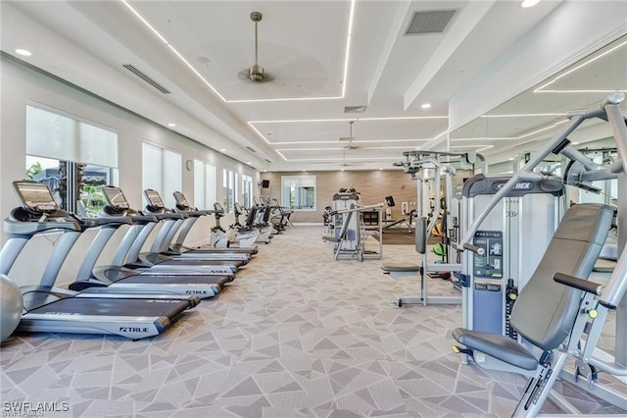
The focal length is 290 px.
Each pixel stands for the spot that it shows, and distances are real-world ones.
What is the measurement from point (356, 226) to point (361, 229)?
3.32 ft

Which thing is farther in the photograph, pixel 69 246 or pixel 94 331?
pixel 69 246

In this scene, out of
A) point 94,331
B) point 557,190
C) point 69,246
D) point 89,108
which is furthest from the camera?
point 89,108

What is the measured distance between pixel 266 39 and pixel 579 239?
4323 millimetres

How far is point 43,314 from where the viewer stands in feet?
9.66

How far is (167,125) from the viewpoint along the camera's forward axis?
676 cm

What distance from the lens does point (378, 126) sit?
8.74 m

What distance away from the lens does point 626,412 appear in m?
1.86

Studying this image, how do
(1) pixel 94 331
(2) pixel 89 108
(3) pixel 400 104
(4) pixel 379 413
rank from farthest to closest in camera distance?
(3) pixel 400 104, (2) pixel 89 108, (1) pixel 94 331, (4) pixel 379 413

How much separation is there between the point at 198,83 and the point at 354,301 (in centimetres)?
501

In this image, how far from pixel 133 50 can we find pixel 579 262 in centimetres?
515

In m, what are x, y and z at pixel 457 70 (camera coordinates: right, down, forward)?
(2.14, -2.07, 4.40)

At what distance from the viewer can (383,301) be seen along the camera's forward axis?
3932 millimetres

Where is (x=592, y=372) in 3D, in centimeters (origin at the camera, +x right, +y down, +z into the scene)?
(186, 109, 197)

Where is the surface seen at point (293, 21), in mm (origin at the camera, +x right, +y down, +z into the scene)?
(-263, -2460, 3867)

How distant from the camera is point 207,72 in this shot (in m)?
5.31

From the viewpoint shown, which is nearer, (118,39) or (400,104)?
(118,39)

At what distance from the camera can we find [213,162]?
10.3 m

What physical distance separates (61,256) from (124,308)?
3.66 ft

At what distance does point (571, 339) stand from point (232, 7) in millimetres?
4386

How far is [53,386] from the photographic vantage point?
2.12 m

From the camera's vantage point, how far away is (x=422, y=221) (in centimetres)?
355
